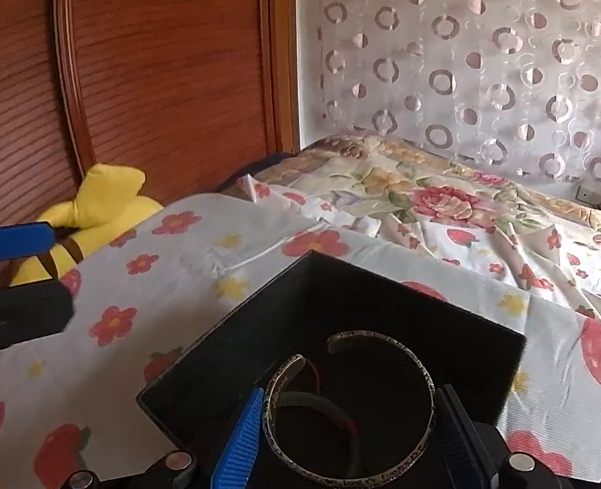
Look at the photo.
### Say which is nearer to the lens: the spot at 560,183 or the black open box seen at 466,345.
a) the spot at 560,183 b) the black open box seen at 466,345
b) the black open box seen at 466,345

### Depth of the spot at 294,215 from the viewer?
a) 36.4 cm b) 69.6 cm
a) 36.4 cm

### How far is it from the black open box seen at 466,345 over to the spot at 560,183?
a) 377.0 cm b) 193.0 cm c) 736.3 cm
b) 193.0 cm

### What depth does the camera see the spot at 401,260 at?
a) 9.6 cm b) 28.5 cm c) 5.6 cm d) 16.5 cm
b) 28.5 cm

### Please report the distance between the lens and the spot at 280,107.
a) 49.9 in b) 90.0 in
a) 49.9 in

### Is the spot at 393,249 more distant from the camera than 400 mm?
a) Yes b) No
b) No

